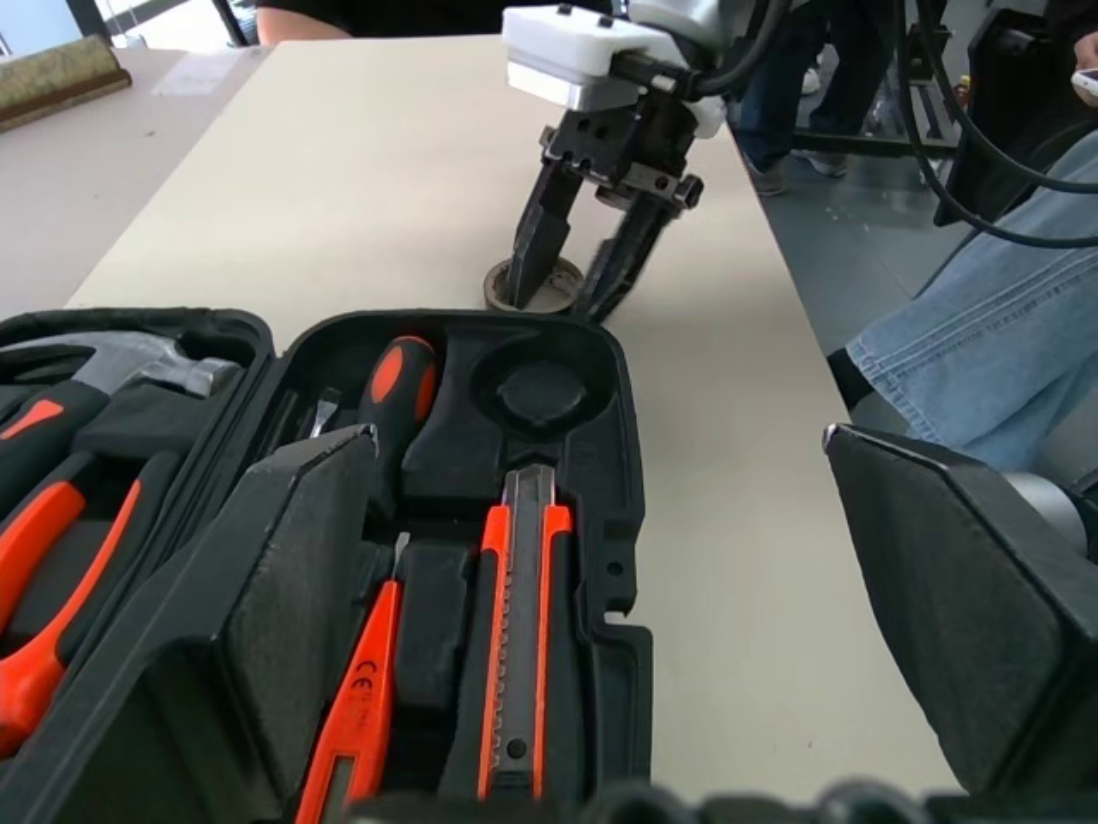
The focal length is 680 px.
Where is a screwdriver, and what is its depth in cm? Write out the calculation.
Position in the image: (398, 395)
Edge pixels: (358, 411), (417, 432)
Span in the image = √((417 − 358)² + (432 − 411)²) = 63 px
Actual span ≈ 2.3 cm
Depth = focal length × actual span / span in the image = 680 × 2.3 / 63 = 24.8 cm
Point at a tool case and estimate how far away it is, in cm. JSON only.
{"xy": [208, 661], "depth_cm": 5.8}
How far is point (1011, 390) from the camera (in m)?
0.779
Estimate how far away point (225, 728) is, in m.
0.062
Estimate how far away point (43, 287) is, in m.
0.373
